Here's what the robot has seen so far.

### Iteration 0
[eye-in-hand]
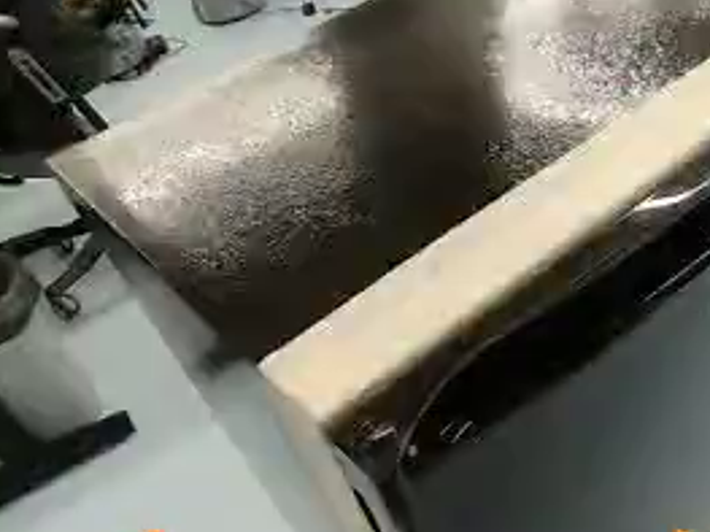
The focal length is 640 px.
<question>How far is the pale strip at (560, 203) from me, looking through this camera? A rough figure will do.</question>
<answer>about 12 in</answer>
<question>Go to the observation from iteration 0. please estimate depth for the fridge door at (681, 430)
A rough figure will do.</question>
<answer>about 14 in</answer>
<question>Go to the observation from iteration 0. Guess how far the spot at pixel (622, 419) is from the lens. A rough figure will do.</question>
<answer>about 12 in</answer>

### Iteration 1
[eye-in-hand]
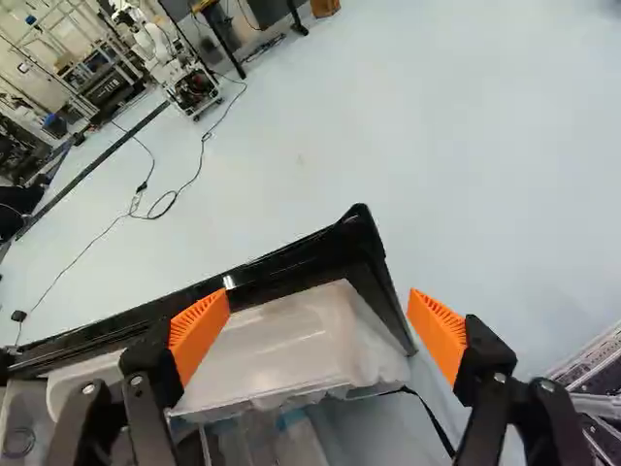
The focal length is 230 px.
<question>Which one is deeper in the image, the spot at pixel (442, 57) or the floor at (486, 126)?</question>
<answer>the spot at pixel (442, 57)</answer>

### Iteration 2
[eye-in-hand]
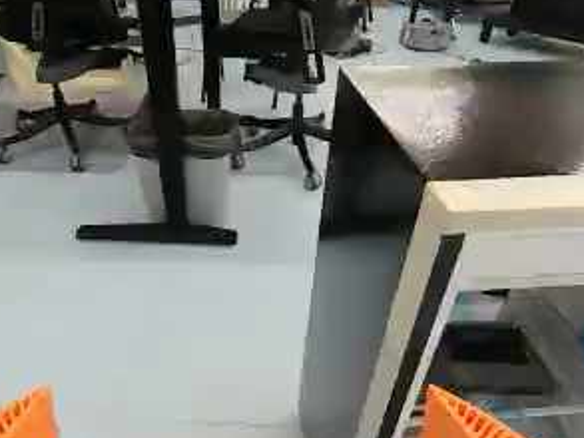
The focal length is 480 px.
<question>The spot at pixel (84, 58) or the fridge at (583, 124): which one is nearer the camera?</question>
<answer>the fridge at (583, 124)</answer>
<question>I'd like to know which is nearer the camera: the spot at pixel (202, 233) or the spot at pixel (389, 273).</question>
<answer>the spot at pixel (389, 273)</answer>
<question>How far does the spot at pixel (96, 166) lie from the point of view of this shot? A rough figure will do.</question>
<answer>about 84 in</answer>
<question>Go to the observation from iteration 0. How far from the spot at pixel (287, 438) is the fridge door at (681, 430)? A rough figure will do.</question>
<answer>about 9 in</answer>
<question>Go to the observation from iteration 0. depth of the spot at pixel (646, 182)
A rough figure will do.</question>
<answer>about 12 in</answer>
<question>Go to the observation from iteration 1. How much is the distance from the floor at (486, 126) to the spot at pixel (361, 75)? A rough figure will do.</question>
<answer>about 44 in</answer>
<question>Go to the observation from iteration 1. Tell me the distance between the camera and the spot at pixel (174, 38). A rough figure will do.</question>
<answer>about 89 in</answer>
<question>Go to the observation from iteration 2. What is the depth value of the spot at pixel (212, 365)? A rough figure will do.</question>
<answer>about 48 in</answer>
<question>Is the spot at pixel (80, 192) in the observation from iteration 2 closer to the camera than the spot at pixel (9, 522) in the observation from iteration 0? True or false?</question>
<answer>false</answer>
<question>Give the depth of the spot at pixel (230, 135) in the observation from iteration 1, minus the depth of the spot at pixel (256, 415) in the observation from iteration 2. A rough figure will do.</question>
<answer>41 in</answer>
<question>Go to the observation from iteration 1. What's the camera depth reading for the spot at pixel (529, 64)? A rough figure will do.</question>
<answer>about 49 in</answer>
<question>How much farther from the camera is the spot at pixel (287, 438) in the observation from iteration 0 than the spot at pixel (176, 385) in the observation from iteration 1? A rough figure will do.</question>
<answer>8 in</answer>
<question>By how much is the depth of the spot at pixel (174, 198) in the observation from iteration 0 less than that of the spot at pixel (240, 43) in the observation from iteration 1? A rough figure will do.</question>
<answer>104 in</answer>
